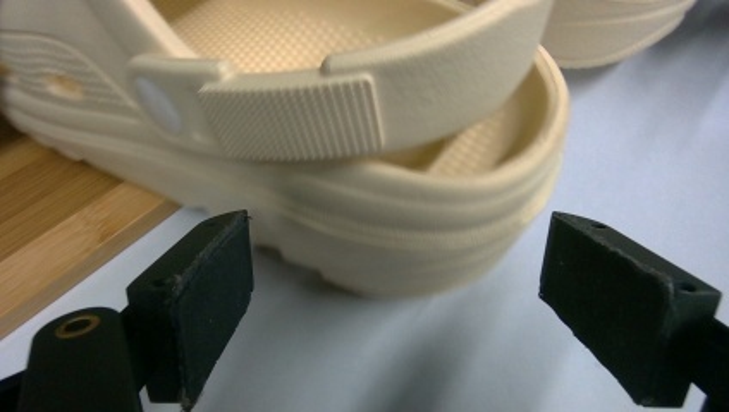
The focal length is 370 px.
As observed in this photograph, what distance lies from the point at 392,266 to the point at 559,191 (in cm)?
9.0

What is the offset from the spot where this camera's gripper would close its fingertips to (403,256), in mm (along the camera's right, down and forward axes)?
(2, 8, 4)

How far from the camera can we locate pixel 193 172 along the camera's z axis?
0.129 m

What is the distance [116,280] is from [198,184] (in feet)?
0.163

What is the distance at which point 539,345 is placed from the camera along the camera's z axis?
131 mm

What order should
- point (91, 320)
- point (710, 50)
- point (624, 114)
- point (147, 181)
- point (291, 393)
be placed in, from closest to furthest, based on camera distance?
point (91, 320) < point (291, 393) < point (147, 181) < point (624, 114) < point (710, 50)

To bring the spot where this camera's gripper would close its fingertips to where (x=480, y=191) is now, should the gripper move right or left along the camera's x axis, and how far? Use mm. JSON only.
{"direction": "right", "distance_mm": 23}

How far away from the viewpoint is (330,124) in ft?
0.297

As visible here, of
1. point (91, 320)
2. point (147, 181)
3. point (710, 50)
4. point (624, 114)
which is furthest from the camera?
point (710, 50)

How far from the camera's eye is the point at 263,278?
5.55 inches

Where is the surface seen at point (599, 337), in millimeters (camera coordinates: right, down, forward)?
(48, 27, 76)

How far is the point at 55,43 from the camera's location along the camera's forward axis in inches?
4.53

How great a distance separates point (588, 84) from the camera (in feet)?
0.642

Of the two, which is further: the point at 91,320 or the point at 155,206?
the point at 155,206

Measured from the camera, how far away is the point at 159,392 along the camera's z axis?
2.70 inches

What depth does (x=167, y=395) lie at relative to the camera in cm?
6.8

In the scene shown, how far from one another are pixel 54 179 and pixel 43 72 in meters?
0.049

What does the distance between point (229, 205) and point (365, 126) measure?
6.1 centimetres

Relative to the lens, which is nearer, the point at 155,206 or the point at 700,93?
the point at 155,206

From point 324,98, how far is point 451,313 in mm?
91

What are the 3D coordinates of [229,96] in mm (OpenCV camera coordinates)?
(-34, -27, 93)

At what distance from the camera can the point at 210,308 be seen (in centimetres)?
7.7

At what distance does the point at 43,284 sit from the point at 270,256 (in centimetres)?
7.7

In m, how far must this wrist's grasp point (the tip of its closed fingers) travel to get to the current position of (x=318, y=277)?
0.044

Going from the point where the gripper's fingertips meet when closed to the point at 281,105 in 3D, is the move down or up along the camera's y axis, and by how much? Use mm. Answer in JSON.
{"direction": "up", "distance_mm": 32}

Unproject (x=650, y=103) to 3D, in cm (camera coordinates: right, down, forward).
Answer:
(14.7, -5.3, 19.0)

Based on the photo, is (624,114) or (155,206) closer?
(155,206)
